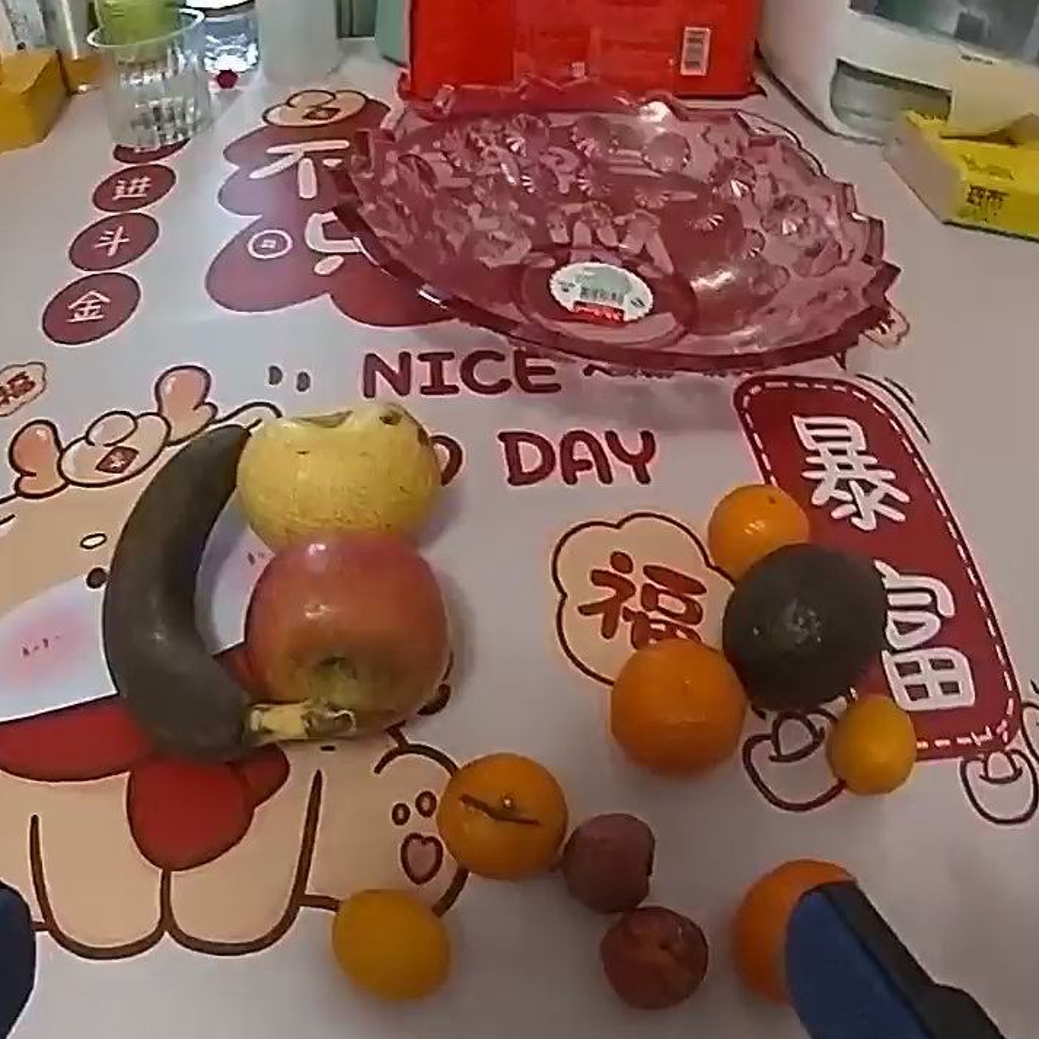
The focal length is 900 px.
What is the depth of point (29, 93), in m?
0.54
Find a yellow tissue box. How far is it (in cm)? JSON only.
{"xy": [3, 104], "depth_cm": 53.8}
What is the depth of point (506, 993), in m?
0.26
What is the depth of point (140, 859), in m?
0.28
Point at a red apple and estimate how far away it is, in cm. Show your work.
Pixel: (343, 624)
Edge pixels: (243, 639), (447, 626)
Size in the image = √((447 - 243)² + (639 - 626)²) = 204 px
Physical size ≈ 6.3 cm
Depth = focal length × physical size / size in the image = 900 × 6.3 / 204 = 27.8 cm
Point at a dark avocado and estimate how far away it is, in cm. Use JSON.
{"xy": [805, 630], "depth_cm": 27.6}
